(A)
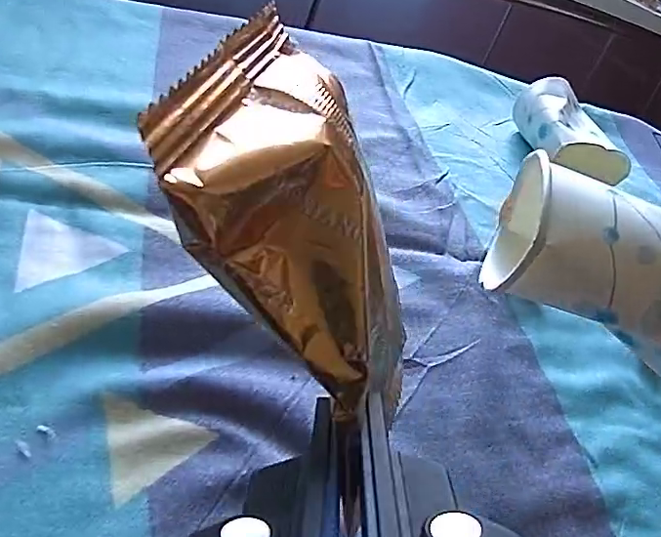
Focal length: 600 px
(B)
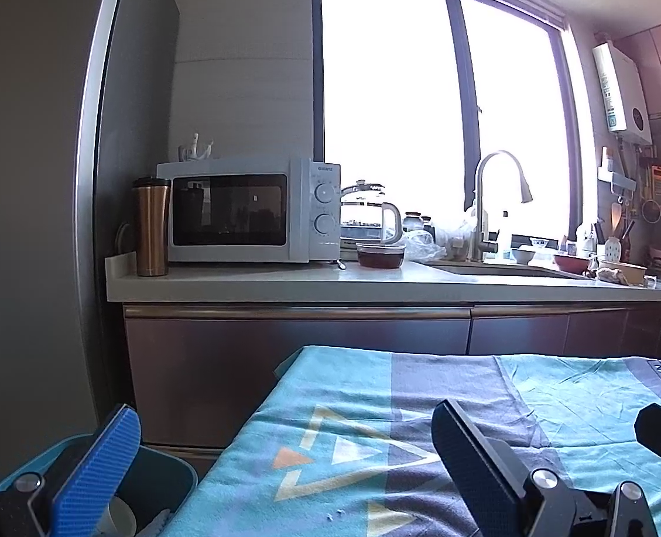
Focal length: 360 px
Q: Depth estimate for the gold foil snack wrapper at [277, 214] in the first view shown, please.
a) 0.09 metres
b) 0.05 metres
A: a
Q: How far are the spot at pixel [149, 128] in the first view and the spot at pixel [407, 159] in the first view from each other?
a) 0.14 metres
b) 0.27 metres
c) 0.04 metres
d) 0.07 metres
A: b
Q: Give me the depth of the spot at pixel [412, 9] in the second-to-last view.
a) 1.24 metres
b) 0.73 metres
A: b
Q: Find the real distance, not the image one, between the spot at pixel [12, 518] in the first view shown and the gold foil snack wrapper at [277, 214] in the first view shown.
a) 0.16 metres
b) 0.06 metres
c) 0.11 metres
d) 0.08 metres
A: c
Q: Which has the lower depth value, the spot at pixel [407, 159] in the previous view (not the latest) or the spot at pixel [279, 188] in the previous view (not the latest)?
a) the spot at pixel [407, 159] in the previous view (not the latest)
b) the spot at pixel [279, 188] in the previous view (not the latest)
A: b
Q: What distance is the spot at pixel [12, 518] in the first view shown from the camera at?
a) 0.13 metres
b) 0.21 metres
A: a
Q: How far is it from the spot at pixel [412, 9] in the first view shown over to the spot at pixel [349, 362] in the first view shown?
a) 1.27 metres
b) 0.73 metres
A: b
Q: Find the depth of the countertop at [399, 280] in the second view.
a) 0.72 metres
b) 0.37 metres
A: a
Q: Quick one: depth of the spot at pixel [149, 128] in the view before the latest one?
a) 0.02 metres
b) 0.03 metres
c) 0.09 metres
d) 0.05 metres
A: c
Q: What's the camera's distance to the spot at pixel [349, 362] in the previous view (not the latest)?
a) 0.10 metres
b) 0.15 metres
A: a
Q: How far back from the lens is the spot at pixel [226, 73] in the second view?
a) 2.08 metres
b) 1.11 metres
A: b
